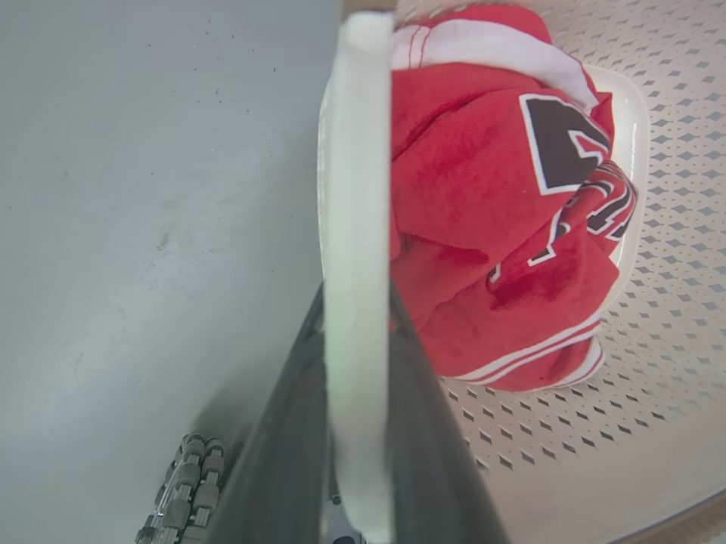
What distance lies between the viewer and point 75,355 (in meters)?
0.392

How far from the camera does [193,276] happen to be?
1.318ft

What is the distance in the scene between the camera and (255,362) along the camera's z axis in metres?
0.438

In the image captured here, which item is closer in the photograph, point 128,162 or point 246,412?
point 128,162

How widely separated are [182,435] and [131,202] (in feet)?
0.895

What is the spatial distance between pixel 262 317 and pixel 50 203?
0.243 metres

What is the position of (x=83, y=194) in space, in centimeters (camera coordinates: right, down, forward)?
(-28.4, -7.9, 36.8)

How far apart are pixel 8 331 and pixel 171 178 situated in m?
0.234

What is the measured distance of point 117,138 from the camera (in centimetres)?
36.9

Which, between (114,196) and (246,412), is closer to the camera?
(114,196)

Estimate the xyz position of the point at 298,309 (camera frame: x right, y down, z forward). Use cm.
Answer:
(-7.6, 4.4, 43.8)

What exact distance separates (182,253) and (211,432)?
0.217 meters

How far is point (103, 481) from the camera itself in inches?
16.81

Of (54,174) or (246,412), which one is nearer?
(54,174)

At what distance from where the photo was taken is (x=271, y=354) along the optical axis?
44.0 centimetres

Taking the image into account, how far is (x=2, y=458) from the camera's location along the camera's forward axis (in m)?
0.397

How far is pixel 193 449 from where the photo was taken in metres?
0.404

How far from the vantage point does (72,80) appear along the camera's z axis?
0.359m

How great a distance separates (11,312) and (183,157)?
240mm

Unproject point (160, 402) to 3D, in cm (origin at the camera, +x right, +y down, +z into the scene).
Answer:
(-23.0, 14.9, 42.2)

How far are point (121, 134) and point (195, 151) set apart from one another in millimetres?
74
